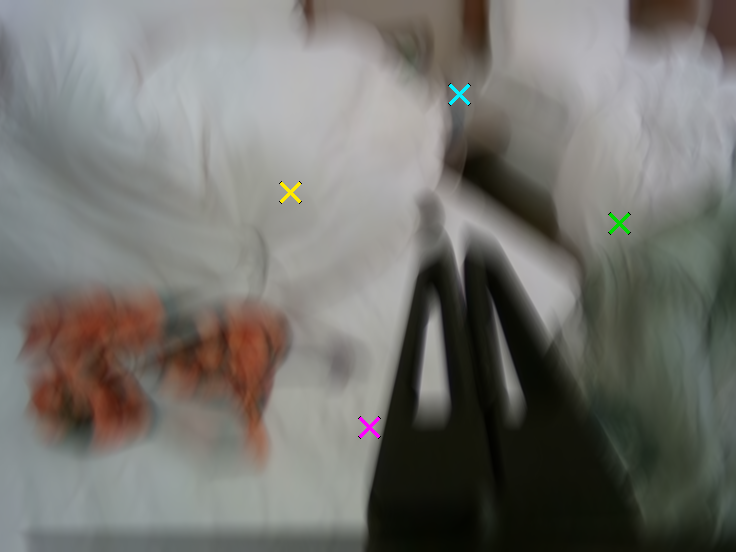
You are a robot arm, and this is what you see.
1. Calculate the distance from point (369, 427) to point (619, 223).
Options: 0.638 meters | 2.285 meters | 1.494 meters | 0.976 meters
0.976 meters
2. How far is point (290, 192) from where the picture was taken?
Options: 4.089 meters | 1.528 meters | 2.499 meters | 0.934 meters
0.934 meters
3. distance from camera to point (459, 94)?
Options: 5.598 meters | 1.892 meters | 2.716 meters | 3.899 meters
1.892 meters
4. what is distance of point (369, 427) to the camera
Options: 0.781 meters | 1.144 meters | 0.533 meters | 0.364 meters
0.781 meters
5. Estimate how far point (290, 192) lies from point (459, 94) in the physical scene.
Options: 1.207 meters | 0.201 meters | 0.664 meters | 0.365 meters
1.207 meters
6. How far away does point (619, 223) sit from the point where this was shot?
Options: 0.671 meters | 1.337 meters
1.337 meters
